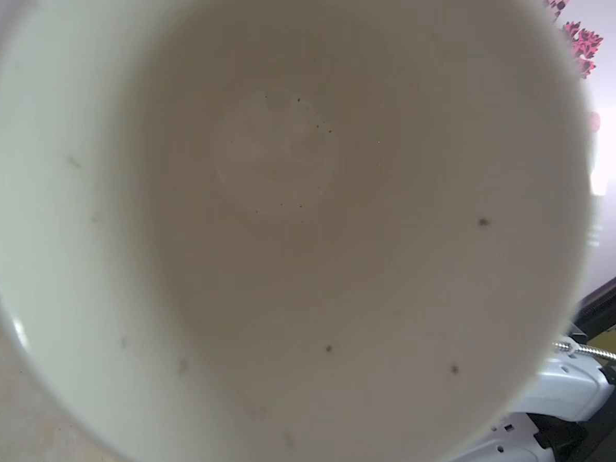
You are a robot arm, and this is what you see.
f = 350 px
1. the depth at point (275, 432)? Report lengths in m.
0.067 m
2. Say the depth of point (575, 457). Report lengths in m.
0.371 m
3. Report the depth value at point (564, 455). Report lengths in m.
0.376 m
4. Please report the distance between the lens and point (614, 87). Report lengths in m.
0.613 m
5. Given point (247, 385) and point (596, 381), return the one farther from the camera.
point (596, 381)
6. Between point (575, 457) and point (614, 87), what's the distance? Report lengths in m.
0.531 m
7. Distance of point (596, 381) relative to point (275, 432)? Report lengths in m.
0.372 m
